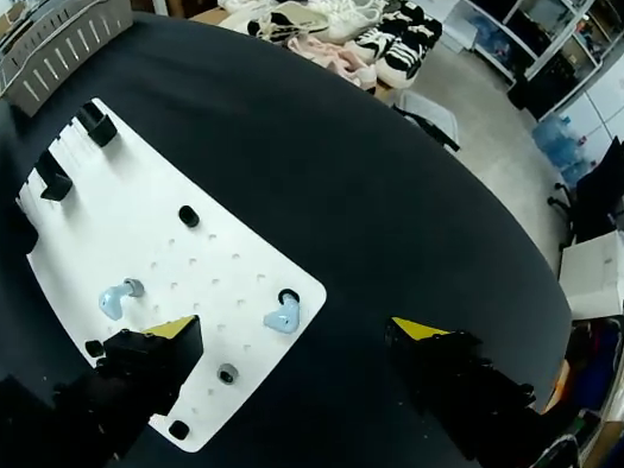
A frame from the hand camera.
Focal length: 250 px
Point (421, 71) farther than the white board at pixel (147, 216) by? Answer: 1262 millimetres.
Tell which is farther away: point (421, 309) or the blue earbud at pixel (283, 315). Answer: Point (421, 309).
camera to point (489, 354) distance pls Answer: 169 millimetres.
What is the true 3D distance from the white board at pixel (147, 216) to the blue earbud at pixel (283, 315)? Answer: 114 millimetres.
